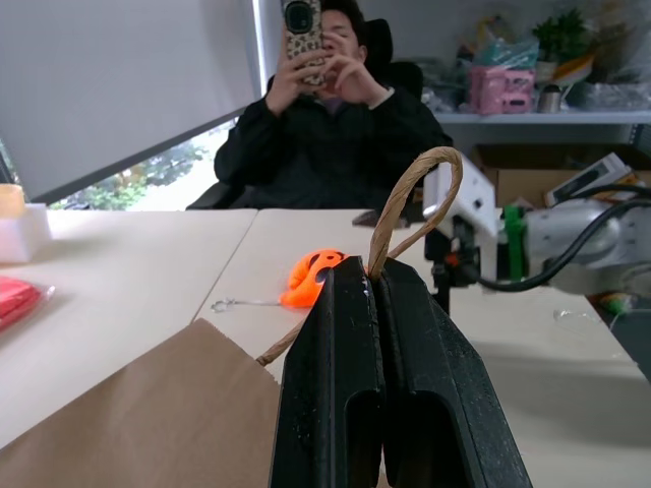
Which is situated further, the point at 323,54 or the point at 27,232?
the point at 323,54

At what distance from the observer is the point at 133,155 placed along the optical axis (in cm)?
115.4

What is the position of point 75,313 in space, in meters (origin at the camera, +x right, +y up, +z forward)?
(-0.268, -0.073, 0.430)

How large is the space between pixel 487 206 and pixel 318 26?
56.6 centimetres

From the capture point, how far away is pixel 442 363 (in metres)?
0.063

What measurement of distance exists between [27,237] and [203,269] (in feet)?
0.796

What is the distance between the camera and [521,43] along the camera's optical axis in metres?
1.312

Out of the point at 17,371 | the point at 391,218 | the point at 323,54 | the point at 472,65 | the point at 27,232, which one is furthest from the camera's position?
the point at 472,65

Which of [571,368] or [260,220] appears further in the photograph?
[260,220]

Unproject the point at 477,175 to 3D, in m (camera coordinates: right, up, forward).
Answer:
(0.105, 0.049, 0.277)

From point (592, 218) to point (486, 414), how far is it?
0.259 metres

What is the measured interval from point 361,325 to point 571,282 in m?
0.280

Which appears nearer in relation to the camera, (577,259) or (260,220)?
(577,259)

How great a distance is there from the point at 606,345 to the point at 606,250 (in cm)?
13.7

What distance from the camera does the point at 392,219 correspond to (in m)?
0.088

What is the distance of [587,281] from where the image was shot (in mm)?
284

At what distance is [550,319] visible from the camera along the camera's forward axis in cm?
38.5

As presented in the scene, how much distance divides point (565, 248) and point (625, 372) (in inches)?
5.67

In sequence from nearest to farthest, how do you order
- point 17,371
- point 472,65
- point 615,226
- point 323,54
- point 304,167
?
point 615,226
point 17,371
point 323,54
point 304,167
point 472,65

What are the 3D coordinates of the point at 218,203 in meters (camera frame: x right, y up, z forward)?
(-0.256, 0.101, 0.967)

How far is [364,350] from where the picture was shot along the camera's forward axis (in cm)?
6.4

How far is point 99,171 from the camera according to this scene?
1.029 metres

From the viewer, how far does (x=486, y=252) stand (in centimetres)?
28.1
